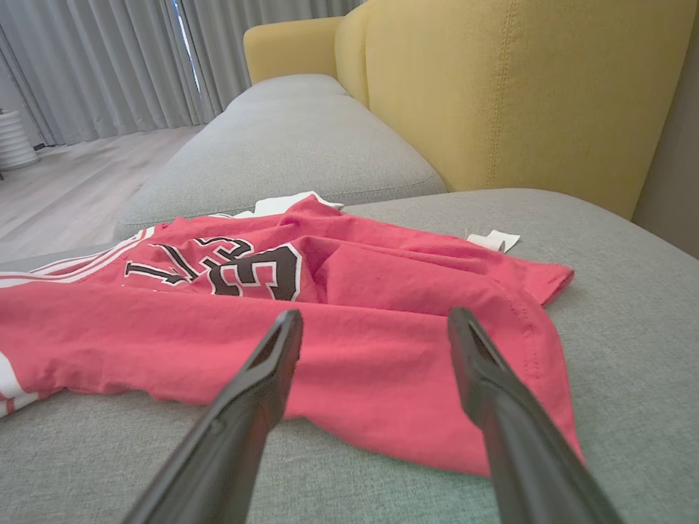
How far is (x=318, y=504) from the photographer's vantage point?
0.14 metres

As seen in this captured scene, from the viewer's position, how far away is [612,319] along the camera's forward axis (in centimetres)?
21.1

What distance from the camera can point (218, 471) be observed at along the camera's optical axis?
6.3 centimetres

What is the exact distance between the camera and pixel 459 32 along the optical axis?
55.2 centimetres

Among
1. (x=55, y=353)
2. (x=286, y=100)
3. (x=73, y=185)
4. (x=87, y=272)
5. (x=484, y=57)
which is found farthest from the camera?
(x=73, y=185)

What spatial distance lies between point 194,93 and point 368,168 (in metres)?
3.28

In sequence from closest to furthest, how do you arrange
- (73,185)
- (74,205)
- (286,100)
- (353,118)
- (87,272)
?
1. (87,272)
2. (353,118)
3. (286,100)
4. (74,205)
5. (73,185)

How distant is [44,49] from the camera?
299.7cm

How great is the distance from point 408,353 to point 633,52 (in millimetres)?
551

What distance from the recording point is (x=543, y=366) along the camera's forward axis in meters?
0.16

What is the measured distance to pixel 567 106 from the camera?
1.604 ft

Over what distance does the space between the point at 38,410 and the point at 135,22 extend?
147.74 inches

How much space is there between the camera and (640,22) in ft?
1.46

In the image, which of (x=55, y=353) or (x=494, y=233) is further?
(x=494, y=233)

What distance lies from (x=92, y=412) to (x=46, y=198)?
230.8 cm

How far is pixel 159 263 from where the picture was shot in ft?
0.91

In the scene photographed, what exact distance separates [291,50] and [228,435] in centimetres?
276.7

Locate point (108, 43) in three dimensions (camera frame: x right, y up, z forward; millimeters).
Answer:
(-1931, 1751, 3042)

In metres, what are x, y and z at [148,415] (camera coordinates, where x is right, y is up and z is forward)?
(-0.101, -0.078, 0.179)

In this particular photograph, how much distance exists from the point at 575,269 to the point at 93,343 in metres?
0.33

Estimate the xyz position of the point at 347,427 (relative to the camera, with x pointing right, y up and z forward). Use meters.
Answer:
(-0.001, -0.075, 0.157)

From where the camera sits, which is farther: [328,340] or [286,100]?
[286,100]
